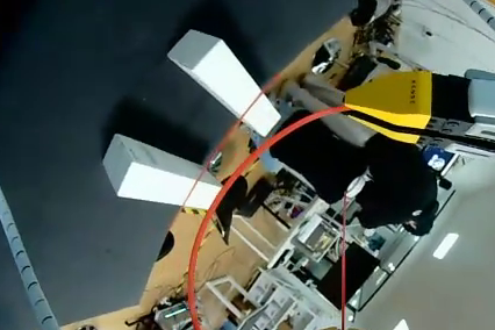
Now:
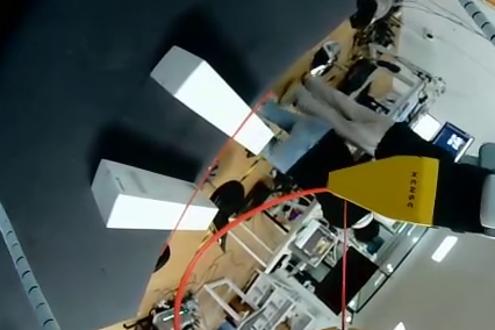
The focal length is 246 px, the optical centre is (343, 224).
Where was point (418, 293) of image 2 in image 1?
[420, 290]
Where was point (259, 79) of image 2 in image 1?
[267, 67]
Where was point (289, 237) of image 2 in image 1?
[292, 232]
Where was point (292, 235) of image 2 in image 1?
[294, 230]
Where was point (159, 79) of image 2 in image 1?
[176, 59]
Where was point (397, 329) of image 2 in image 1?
[398, 328]
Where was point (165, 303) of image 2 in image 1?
[167, 301]
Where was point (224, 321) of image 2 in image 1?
[226, 320]
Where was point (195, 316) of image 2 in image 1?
[197, 314]
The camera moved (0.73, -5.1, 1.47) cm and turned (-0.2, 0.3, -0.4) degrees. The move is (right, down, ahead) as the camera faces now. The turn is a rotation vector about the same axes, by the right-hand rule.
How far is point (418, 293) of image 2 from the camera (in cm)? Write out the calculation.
Match in image 1: (420, 290)
Lens distortion: too large to triangulate
Depth ~ 409.3 cm
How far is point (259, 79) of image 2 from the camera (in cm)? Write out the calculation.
Match in image 1: (267, 67)
Lens distortion: too large to triangulate
Depth ~ 46.6 cm
